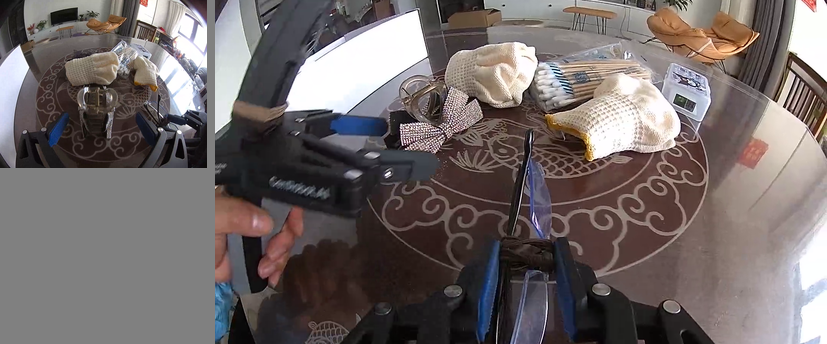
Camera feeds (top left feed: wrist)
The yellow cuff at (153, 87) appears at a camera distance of 14.9 cm.
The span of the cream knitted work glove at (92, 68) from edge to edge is 5.3 cm.
